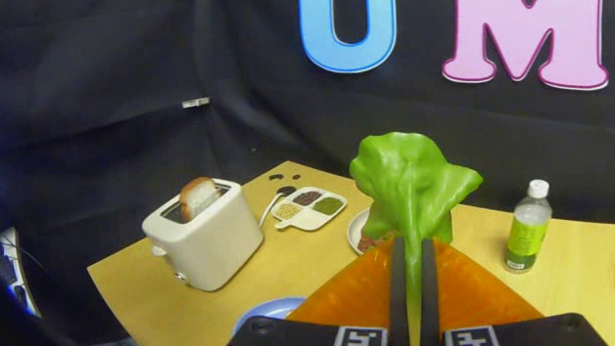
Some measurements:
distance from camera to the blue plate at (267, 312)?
~18.9 inches
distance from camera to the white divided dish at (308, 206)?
~31.4 inches
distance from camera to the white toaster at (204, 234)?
~21.6 inches
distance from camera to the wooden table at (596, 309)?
~11.6 inches
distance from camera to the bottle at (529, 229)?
~15.4 inches
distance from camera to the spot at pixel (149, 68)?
~40.8 inches
